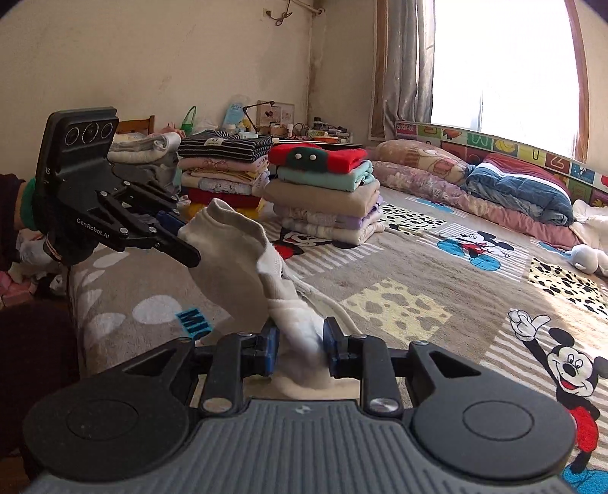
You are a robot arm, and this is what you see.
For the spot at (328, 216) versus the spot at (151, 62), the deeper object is the spot at (151, 62).
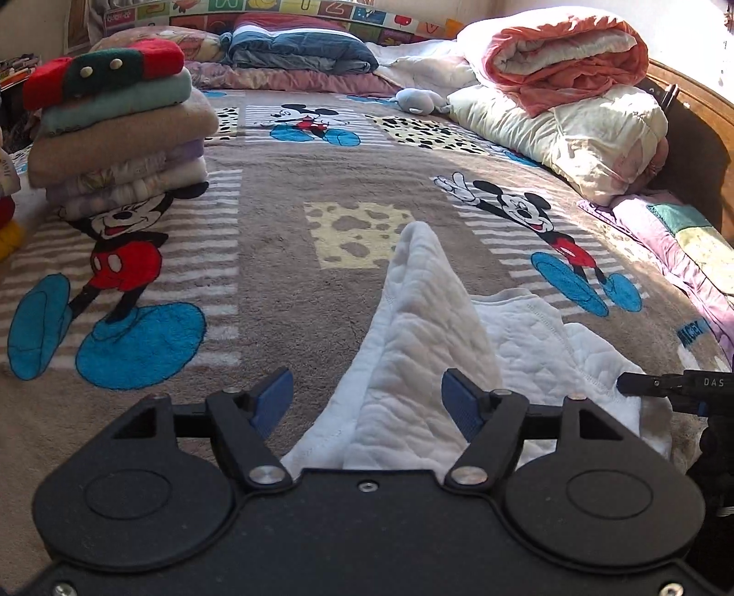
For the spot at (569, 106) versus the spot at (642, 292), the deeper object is the spot at (569, 106).
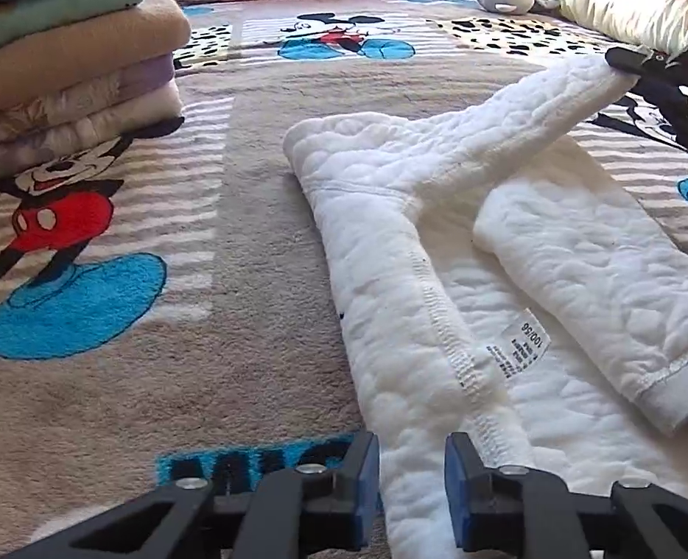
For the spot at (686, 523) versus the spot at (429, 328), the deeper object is the spot at (429, 328).
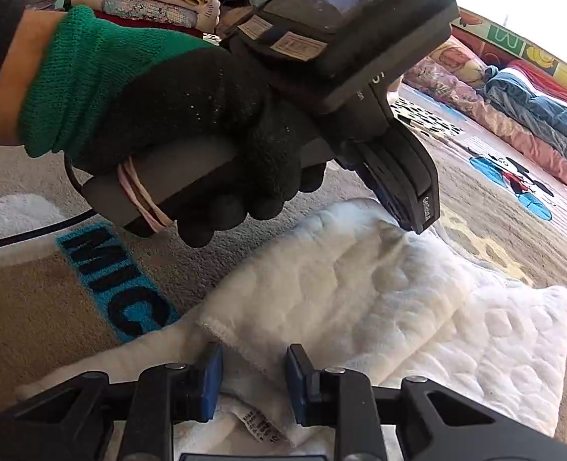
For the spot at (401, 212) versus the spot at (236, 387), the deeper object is the spot at (401, 212).
